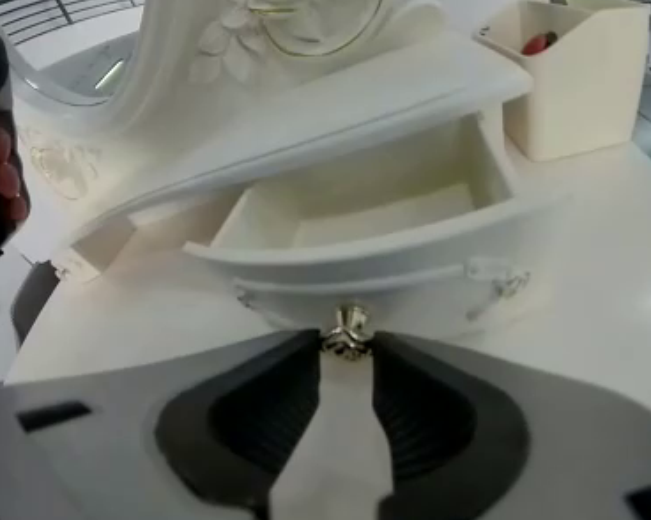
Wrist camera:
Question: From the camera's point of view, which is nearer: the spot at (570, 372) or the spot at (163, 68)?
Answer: The spot at (570, 372), it seems.

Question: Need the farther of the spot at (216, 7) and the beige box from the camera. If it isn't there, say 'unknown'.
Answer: It's the spot at (216, 7).

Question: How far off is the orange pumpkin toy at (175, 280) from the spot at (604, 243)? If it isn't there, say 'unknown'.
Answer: unknown

